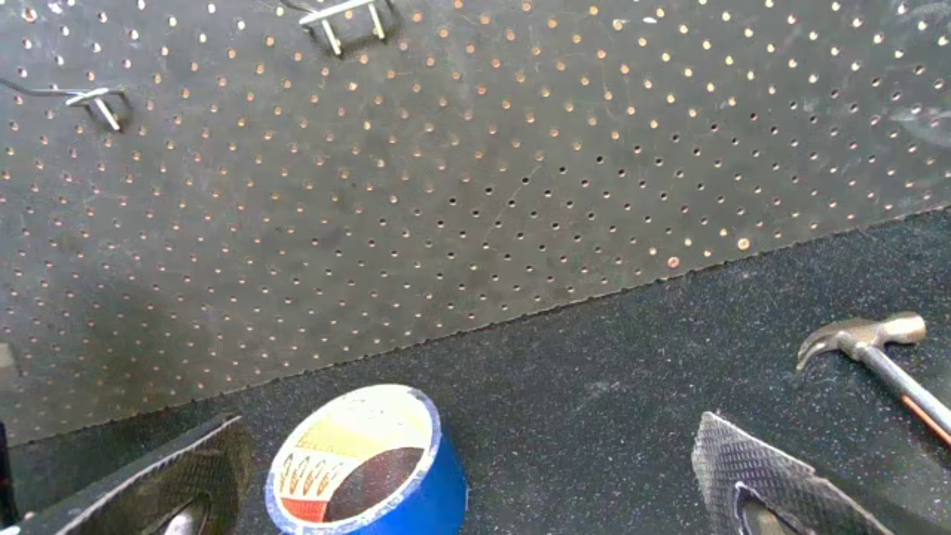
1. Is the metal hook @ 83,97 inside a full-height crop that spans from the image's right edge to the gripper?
No
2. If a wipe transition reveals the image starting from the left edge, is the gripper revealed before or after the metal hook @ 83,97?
After
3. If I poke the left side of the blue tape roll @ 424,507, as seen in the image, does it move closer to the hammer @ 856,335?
Yes
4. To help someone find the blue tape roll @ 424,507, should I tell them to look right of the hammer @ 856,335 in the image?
No
